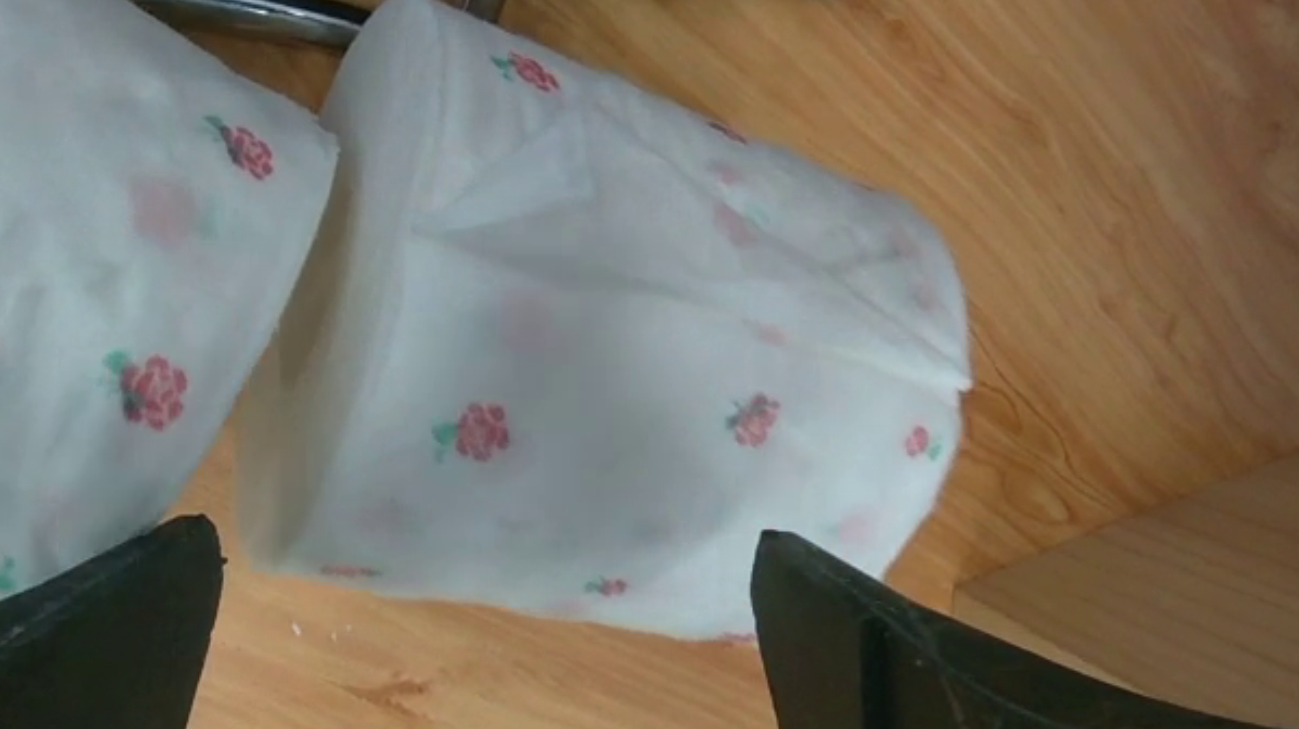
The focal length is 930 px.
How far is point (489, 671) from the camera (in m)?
0.278
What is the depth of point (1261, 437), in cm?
38.9
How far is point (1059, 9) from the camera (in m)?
0.287
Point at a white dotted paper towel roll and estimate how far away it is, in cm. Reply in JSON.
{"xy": [612, 367], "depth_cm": 14.2}
